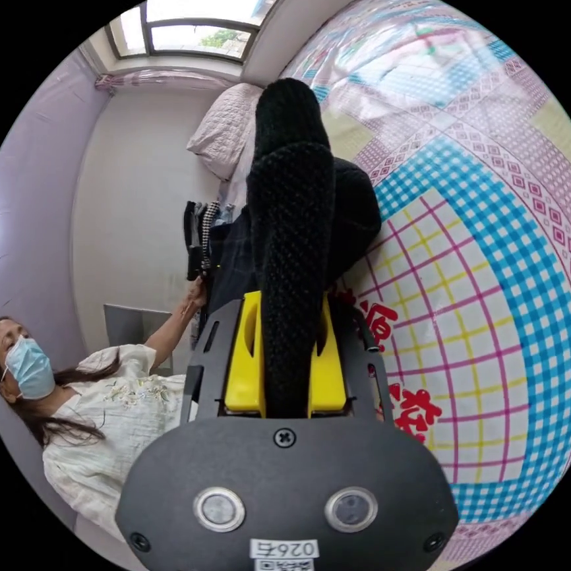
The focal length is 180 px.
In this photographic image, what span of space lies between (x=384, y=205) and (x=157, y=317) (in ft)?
12.170

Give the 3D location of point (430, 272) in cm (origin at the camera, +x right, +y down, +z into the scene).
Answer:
(9.6, -1.0, 10.2)

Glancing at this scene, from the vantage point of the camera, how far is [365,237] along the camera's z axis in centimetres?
14.0

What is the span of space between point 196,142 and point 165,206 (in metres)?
1.005

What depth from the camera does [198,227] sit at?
1276mm

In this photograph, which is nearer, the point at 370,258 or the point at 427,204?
the point at 427,204

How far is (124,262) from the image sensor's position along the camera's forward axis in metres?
2.268

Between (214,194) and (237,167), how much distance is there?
73.3cm

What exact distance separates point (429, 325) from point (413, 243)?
60mm

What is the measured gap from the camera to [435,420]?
0.072m

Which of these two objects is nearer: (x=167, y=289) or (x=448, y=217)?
(x=448, y=217)

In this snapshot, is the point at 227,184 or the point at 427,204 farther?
the point at 227,184

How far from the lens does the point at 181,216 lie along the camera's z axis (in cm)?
228.1

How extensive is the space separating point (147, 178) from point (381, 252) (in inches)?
118.67

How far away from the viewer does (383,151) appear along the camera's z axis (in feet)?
0.486

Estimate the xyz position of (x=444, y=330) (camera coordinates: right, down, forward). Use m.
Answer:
(0.097, 0.026, 0.086)

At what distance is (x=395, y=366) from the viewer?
0.363 ft

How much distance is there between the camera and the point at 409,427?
0.085 metres

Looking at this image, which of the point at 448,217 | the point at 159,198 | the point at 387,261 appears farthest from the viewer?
the point at 159,198

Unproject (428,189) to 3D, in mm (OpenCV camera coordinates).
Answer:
(107, -75, 106)

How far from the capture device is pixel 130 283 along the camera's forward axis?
242.7 cm

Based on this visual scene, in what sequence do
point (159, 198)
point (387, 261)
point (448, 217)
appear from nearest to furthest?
point (448, 217)
point (387, 261)
point (159, 198)

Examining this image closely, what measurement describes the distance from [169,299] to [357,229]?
11.086 feet
